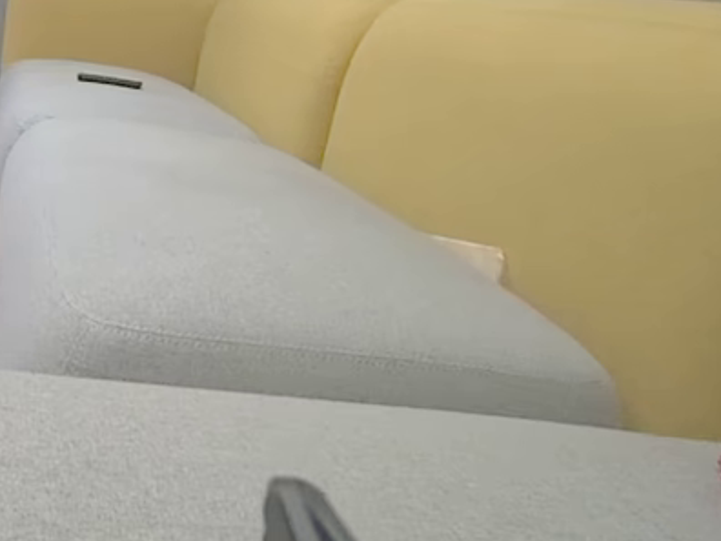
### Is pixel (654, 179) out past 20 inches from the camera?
yes

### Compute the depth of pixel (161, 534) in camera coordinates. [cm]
34.6 centimetres

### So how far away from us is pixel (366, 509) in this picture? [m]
0.415 metres

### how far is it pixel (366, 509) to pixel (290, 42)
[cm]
180.1 centimetres

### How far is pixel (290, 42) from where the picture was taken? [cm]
210.3 centimetres

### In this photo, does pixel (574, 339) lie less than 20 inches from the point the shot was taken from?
no

